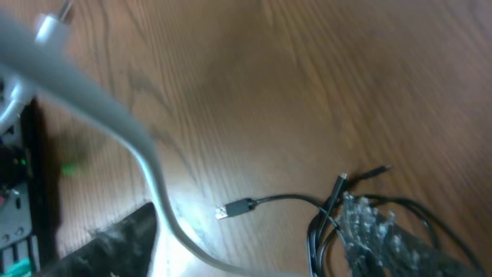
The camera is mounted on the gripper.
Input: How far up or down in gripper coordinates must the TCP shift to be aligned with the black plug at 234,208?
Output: Move 122 mm down.
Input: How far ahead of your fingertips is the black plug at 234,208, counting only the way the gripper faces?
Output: Looks like 155 mm.
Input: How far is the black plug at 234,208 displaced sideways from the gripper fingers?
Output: My estimate is 12 mm to the left.
